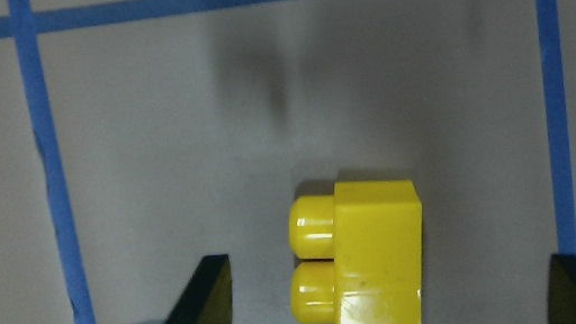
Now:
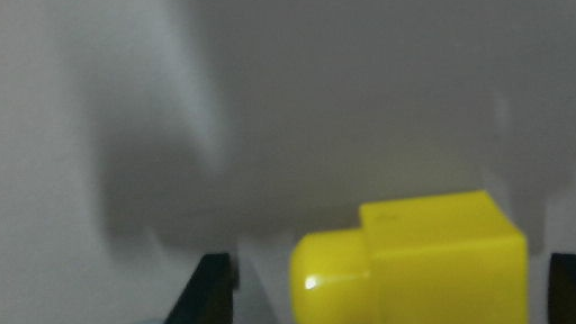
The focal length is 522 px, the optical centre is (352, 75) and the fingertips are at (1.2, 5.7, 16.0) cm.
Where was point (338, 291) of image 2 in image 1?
[315, 228]
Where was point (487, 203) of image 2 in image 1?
[409, 186]
